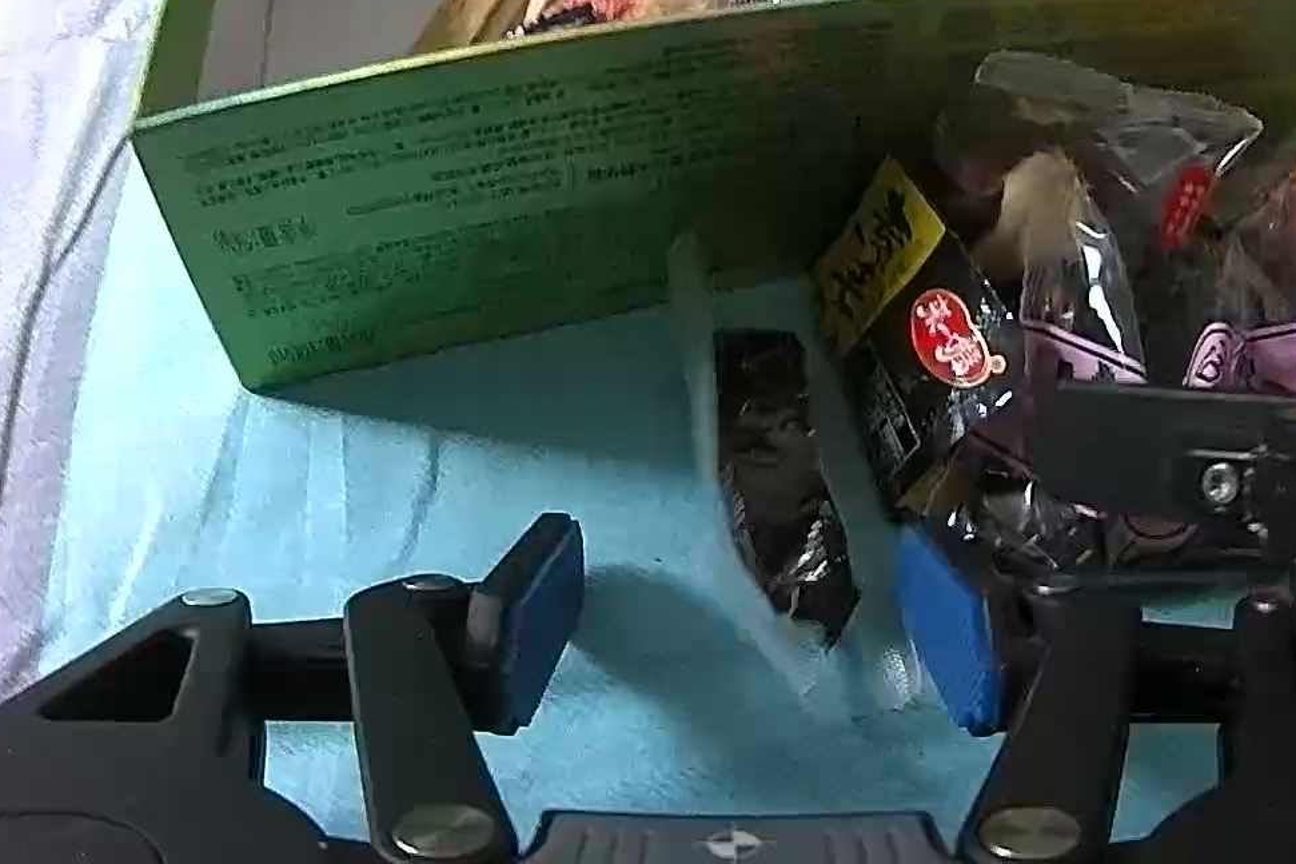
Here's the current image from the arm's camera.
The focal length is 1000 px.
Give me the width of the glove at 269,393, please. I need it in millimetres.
Can't see any glove.

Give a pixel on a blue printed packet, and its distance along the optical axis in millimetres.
Not in the image.

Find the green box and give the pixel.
602,200

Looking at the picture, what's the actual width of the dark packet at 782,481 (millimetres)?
17

